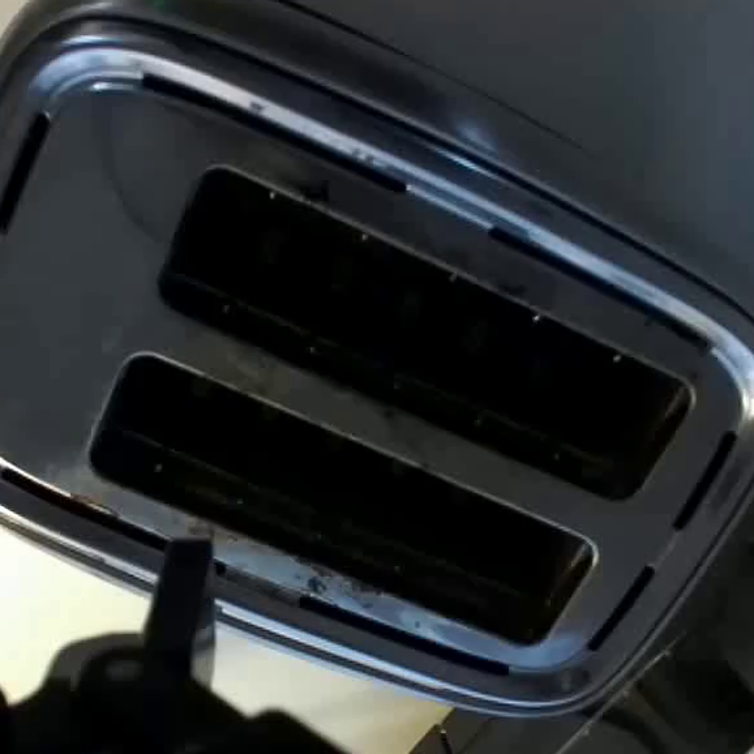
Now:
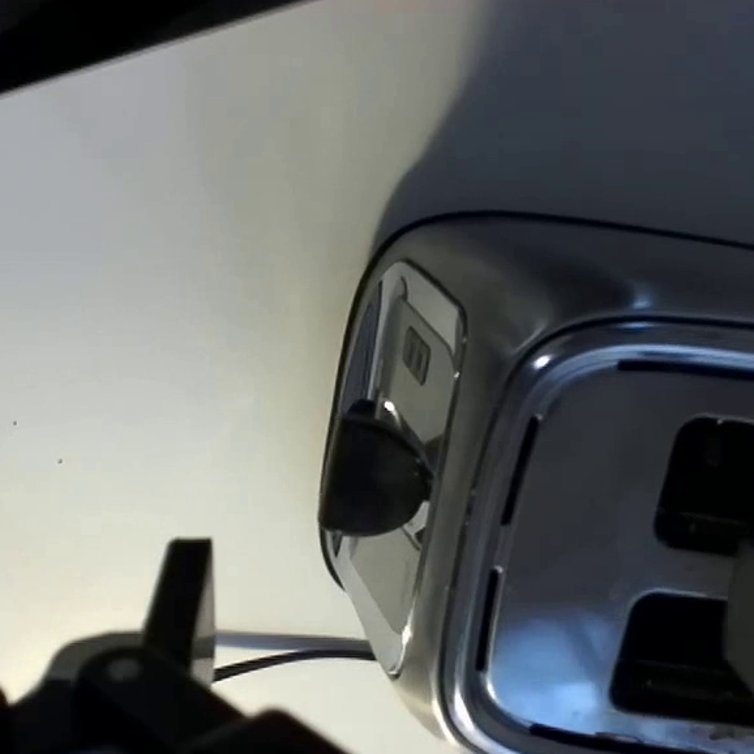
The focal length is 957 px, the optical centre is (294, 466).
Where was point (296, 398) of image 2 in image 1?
hidden
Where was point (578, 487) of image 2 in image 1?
[82, 212]
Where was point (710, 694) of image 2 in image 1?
[195, 486]
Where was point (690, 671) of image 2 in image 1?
[176, 455]
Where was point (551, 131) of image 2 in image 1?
out of view
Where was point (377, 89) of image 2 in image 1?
out of view
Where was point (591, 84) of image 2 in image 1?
out of view
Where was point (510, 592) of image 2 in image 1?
out of view
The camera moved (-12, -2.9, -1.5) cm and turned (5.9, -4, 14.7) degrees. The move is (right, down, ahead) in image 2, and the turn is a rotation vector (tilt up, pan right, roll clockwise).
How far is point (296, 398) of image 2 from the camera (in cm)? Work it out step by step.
In image 1: hidden, so can't triangulate
Depth ≈ 42.8 cm
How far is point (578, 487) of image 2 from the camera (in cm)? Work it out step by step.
In image 1: (82, 212)
Lens distortion: small
With the camera's turn undone = (82, 212) rotated by (-5.9, 4, -14.7) degrees = (111, 368)
Disparity in x = 111 − 578 = -467 px
Pixels from centre = 111 − 294 = -183 px
Depth = (focal length × move right − pixels from centre × move ahead) ÷ disparity = (957 × (-12) − (-183) × (-1.5)) ÷ (-467) = (-11484 − 274.5) ÷ (-467) = -11758.5 ÷ (-467) = 25.2 cm
